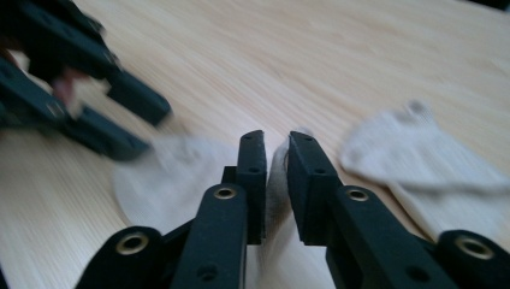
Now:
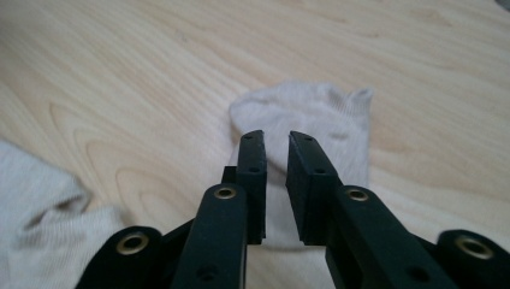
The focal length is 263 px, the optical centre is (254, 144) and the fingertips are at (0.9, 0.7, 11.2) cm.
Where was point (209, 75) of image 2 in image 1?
[304, 103]
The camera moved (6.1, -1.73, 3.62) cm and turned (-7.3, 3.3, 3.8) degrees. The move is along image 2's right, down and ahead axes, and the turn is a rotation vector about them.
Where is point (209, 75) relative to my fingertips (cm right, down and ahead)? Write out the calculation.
Same point in image 1: (304, 103)
Lens distortion: small
With the camera's turn undone = (304, 103) rotated by (7.3, -3.3, -3.8) degrees = (286, 66)
Parallax in x = 286 - 209 = 77 px
Pixels from centre = 286 - 254 = 32 px
Depth = (focal length * move right - pixels from centre * move ahead) / parallax = (263 * 6.1 - 32 * 3.62) / 77 = (1604.3 - 115.84) / 77 = 1488.46 / 77 = 19.3 cm
Right of the camera = (x - centre x) * depth / focal length = (209 - 254) * 19.3 / 263 = -3.3 cm
Down from the camera = (y - centre y) * depth / focal length = (75 - 144) * 19.3 / 263 = -5.1 cm
Offset = (right, down, depth) - fingertips = (-3.3, -5.1, 19.3) - (0.9, 0.7, 11.2) = (-4.2, -5.8, 8.1) cm
Between the fingers? no
